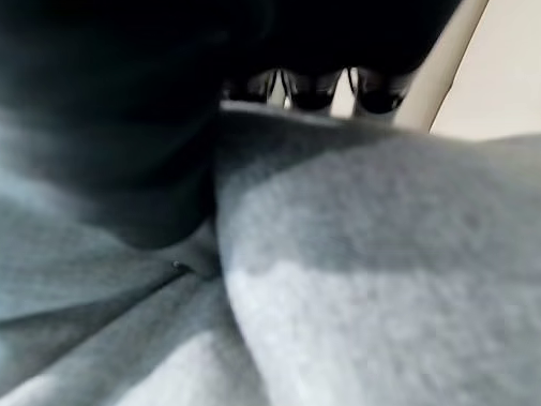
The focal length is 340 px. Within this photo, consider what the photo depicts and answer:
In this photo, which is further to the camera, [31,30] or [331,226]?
[331,226]

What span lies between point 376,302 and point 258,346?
2.5 cm

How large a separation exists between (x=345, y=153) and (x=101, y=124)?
49 millimetres

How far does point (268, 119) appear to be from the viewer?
0.086m

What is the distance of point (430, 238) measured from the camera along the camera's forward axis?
6.5 cm

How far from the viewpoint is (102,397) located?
0.076 m

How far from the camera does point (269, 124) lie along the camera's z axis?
8.5cm

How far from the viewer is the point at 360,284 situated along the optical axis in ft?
0.205

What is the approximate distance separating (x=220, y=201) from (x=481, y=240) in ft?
0.186

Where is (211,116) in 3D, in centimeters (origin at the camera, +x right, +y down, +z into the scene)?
(-1.1, -1.7, 6.8)

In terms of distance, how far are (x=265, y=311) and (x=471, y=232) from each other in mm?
44

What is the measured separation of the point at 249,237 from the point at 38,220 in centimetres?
5.0

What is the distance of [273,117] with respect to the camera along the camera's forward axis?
0.087 metres

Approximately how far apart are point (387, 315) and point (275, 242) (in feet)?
0.085

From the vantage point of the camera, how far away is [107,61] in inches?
1.89

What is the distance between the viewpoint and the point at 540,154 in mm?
80

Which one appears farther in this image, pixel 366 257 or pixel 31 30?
pixel 366 257

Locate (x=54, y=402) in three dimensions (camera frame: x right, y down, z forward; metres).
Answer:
(-0.049, 0.045, 0.074)

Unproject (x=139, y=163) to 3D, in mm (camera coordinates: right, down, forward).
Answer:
(-23, -7, 63)

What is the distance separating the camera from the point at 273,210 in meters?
0.073
